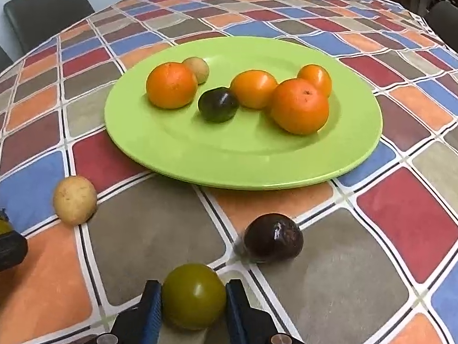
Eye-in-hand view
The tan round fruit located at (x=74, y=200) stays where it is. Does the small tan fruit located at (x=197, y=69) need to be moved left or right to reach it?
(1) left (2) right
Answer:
(1)
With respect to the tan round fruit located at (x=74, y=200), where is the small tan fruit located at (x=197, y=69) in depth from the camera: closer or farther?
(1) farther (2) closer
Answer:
(1)
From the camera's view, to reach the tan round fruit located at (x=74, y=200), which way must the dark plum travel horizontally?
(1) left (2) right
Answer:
(1)
